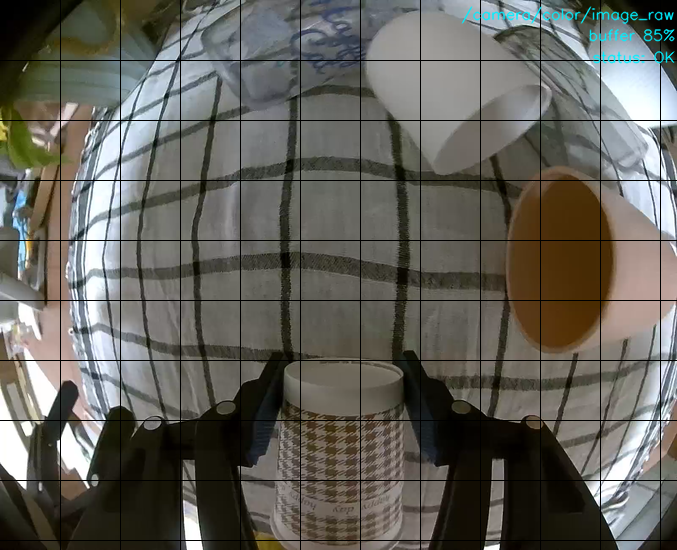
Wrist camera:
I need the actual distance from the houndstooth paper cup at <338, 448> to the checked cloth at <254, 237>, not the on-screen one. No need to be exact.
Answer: Roughly 111 mm.
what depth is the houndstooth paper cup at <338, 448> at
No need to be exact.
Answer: Roughly 80 mm.
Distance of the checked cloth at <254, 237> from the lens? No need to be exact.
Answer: Roughly 134 mm.
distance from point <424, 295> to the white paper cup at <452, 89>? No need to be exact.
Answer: Roughly 92 mm.
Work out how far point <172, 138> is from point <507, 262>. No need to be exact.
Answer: Roughly 238 mm.
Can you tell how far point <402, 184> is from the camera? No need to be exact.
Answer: Roughly 120 mm.
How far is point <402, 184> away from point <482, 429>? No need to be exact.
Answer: Roughly 112 mm.
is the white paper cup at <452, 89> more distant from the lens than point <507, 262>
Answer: No.
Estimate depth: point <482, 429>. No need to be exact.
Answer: Roughly 63 mm.
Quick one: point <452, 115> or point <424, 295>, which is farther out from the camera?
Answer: Point <424, 295>.
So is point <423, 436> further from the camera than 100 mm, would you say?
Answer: No.
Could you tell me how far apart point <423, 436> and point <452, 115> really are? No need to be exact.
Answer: Roughly 107 mm.
